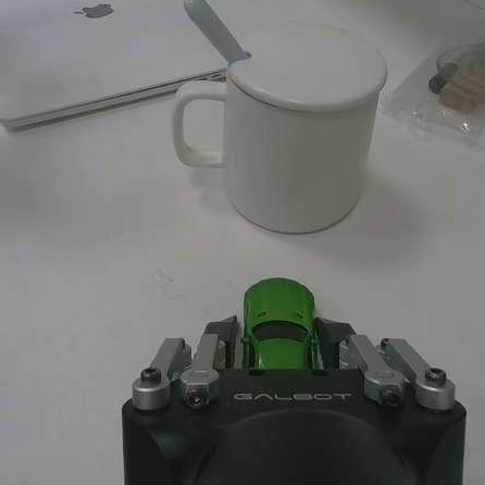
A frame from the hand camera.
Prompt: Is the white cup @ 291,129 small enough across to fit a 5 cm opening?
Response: no

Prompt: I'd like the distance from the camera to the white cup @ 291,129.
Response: 21.2 cm

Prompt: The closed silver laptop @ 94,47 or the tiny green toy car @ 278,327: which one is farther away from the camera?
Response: the closed silver laptop

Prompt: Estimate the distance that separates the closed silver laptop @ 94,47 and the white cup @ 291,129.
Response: 27.5 cm

